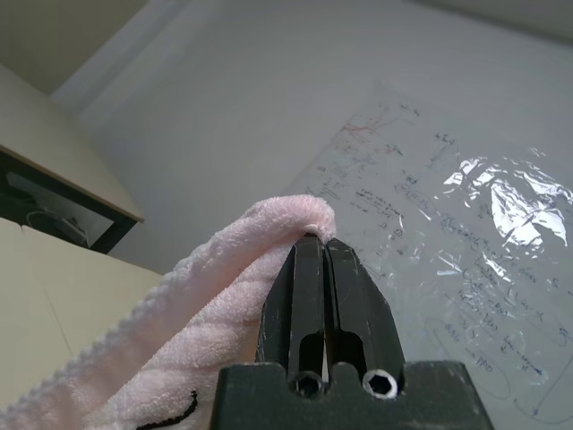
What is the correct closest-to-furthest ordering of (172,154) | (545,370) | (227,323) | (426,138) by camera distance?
(227,323) < (545,370) < (426,138) < (172,154)

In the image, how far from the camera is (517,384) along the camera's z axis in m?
0.915

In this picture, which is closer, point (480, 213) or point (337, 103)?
point (480, 213)

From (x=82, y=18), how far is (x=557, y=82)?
2.309m

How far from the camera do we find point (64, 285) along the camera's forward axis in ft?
2.191

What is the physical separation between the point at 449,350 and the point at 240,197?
0.943m

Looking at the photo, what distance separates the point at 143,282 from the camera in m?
0.976

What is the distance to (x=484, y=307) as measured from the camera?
100.5 centimetres

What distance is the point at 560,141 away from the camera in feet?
3.575

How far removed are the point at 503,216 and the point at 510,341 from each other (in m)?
0.364

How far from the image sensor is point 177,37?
2130 millimetres

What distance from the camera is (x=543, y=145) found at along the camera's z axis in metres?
1.104

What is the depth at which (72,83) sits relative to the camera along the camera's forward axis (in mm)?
2123

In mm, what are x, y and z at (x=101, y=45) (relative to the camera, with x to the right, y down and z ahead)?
(-1095, -1040, 2135)

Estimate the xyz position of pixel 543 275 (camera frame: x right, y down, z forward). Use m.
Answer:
(0.730, 0.165, 0.978)

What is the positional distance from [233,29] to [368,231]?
1.428 m

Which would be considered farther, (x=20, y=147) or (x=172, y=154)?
(x=172, y=154)

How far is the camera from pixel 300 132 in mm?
1499

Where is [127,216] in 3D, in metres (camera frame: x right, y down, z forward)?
(-0.619, 0.001, 1.419)

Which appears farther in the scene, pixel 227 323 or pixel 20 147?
pixel 20 147

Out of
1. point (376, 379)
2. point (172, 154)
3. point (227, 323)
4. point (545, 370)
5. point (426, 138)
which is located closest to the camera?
point (376, 379)

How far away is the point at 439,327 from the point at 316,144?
806 mm

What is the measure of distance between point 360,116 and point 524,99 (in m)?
0.553
